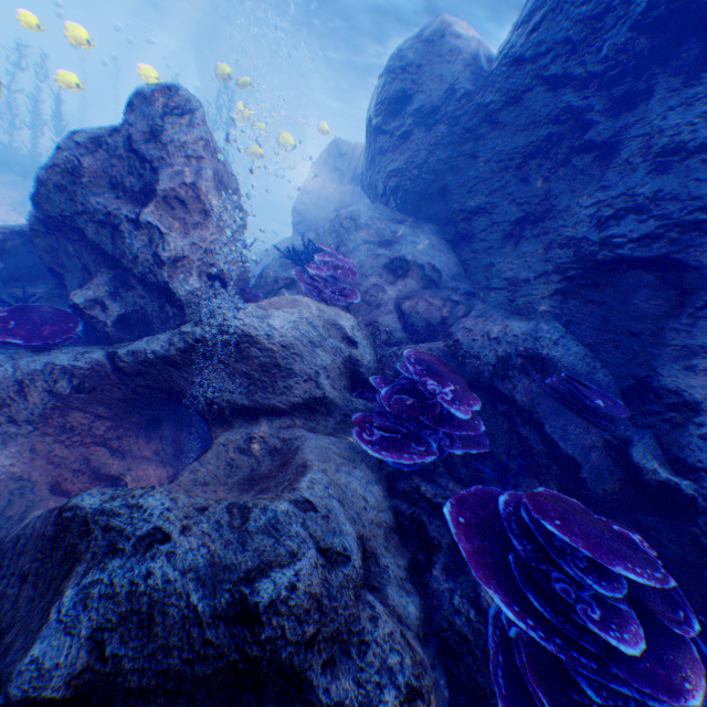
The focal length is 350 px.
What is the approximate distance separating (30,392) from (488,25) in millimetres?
19606

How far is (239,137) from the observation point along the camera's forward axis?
3092 cm

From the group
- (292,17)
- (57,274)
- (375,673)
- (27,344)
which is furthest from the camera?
(292,17)

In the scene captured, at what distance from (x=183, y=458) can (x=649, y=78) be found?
7652mm

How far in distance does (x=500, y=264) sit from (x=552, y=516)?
412 centimetres

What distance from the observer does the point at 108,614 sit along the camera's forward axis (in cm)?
171

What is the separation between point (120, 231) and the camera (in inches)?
175

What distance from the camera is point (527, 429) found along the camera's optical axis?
173 inches

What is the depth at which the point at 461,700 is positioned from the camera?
9.24ft

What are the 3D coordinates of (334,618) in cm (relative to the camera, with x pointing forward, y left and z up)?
(203, 11, -152)

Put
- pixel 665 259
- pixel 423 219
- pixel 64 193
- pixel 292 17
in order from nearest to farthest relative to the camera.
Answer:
pixel 665 259
pixel 64 193
pixel 423 219
pixel 292 17

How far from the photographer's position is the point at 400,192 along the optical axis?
7.34 metres

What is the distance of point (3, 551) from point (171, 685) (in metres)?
1.61

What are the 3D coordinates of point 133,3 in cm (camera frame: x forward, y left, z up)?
(3191, 1989, 3156)

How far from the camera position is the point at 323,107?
42.2 meters

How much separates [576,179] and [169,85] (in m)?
5.55

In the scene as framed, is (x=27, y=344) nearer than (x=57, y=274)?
Yes

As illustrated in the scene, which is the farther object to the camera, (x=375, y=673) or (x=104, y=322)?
(x=104, y=322)

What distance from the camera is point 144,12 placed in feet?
109

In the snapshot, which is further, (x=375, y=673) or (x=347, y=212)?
(x=347, y=212)

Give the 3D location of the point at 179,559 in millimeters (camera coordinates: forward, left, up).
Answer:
(1912, 941, -1114)

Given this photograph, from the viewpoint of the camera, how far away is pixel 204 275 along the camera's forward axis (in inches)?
195

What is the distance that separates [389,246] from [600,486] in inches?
205
